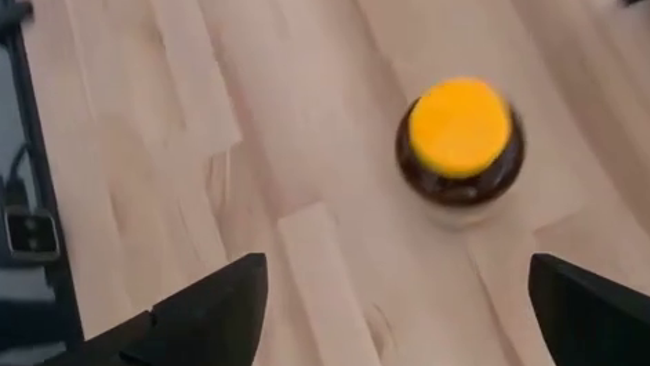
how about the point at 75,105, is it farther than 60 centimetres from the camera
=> No.
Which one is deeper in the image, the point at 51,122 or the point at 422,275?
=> The point at 51,122.
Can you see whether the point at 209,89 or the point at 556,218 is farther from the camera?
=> The point at 209,89.
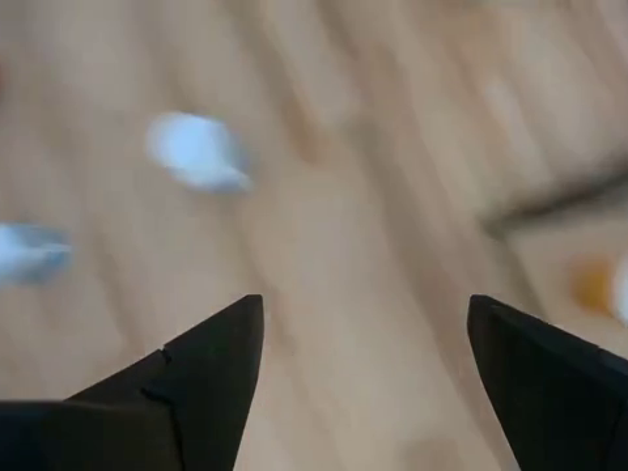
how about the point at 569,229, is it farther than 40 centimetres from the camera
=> No.
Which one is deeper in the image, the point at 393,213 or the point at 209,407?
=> The point at 393,213.
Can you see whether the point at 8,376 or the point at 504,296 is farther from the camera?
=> The point at 8,376.
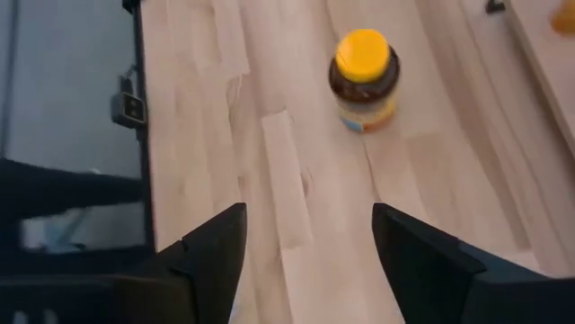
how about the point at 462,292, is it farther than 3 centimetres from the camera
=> Yes.
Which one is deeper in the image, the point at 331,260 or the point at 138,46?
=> The point at 138,46.
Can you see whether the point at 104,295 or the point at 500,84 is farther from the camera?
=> The point at 500,84.
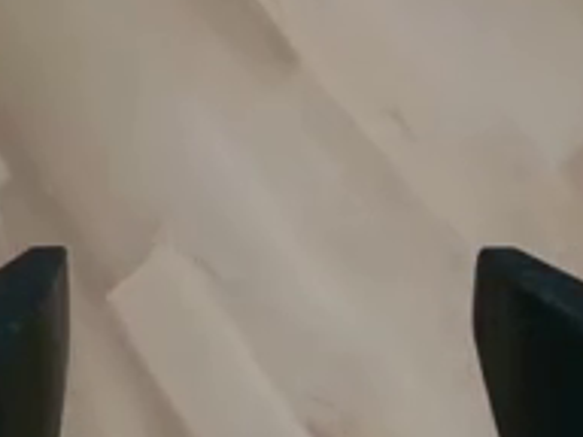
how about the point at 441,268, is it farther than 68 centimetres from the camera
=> No.
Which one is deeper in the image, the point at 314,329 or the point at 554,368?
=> The point at 314,329.
